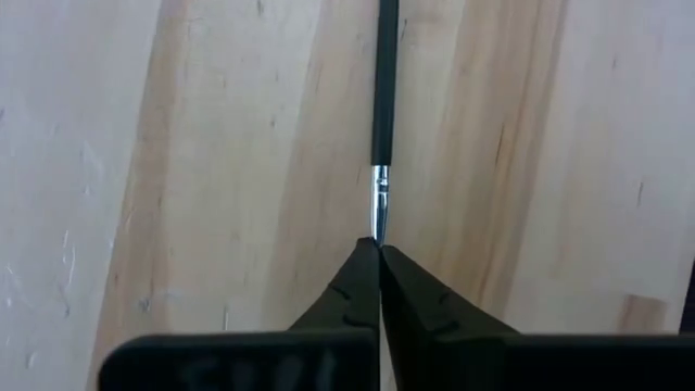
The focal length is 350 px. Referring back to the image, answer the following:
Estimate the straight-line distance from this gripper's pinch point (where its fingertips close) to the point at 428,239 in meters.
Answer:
0.023

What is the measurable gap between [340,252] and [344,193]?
1.5 centimetres

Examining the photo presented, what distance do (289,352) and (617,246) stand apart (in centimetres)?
9.9

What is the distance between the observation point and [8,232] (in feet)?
0.278

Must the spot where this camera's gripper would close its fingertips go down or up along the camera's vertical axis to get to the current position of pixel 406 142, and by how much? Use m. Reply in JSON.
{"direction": "up", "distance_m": 0.033}

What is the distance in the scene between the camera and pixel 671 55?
0.297ft

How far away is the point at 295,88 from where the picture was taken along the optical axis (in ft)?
0.280

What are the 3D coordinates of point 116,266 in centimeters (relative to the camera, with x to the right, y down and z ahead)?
(-5.8, 1.7, 8.7)

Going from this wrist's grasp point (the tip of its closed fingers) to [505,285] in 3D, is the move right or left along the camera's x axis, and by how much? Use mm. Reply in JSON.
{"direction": "right", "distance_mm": 31}

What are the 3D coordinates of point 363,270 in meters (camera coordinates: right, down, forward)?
(0.003, 0.017, 0.083)

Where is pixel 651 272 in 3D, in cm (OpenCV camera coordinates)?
(8.3, 2.0, 9.6)

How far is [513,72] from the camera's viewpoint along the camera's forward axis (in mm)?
88

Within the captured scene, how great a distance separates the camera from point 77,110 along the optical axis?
0.272 ft

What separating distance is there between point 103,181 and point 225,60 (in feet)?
0.138

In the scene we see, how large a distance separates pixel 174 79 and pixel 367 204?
0.056m

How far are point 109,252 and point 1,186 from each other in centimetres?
2.9

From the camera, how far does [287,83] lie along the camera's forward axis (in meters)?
0.085

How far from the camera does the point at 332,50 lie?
0.279 feet

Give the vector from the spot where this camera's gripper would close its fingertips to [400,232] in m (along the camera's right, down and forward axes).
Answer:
(0.003, -0.010, -0.019)

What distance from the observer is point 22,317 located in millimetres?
87

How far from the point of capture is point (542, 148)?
0.091m

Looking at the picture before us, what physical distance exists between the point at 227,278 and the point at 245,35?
0.197 ft
